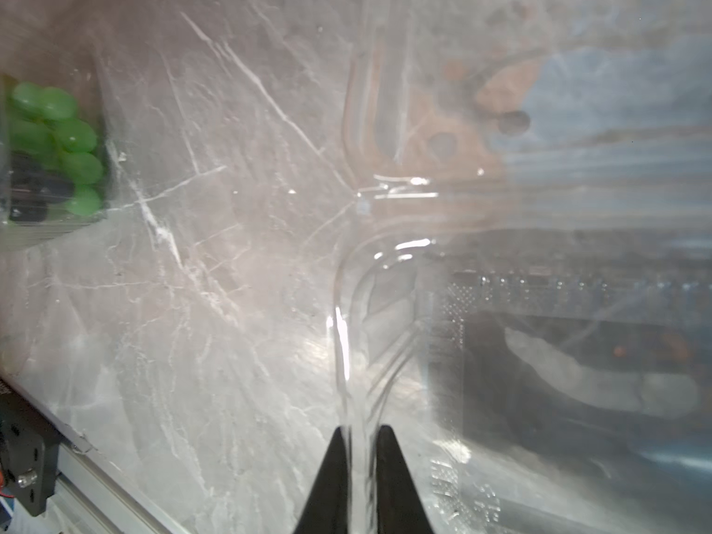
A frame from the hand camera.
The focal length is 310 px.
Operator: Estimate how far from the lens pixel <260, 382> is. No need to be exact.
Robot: Roughly 17 centimetres from the viewpoint.
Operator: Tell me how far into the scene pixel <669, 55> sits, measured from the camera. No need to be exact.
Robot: It's roughly 10 centimetres from the lens.
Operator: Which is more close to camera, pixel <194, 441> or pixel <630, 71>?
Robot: Pixel <630, 71> is the nearer one.
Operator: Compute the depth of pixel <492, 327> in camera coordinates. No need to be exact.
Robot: Depth: 12 centimetres.
